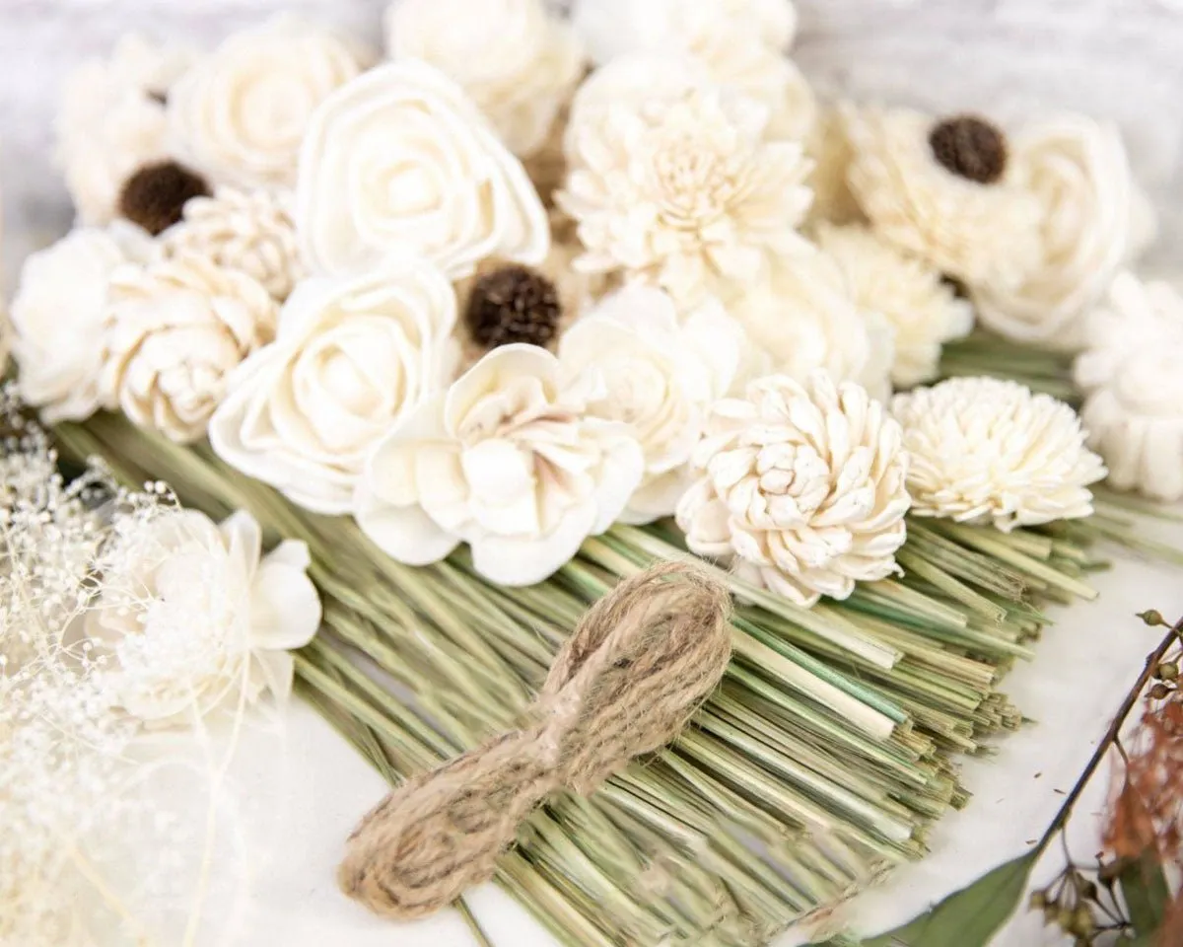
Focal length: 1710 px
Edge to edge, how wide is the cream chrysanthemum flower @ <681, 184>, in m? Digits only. 0.059
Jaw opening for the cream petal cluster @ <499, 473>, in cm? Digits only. 6.2
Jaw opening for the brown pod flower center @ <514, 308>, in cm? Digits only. 2.3
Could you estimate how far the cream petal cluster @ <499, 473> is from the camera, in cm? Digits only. 36.4
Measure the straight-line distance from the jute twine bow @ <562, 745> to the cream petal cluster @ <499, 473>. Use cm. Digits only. 6.3
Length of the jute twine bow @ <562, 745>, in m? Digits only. 0.094
